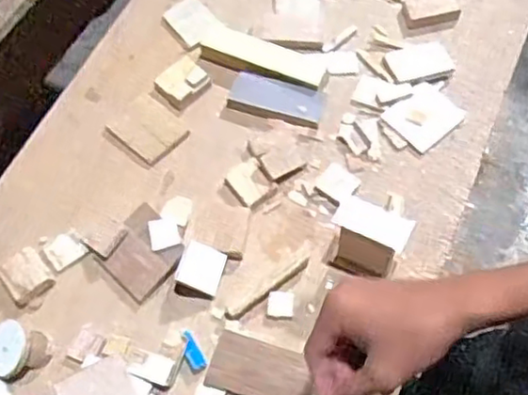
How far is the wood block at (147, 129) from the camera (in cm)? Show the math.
Endpoints: (125, 107), (174, 148)
Physical size ≈ 8.0 cm
Size in pixels = √((174 - 125)² + (148 - 107)²) = 64 px
Focal length ≈ 650 px
Depth = focal length × physical size / size in pixels = 650 × 8.0 / 64 = 81.2 cm
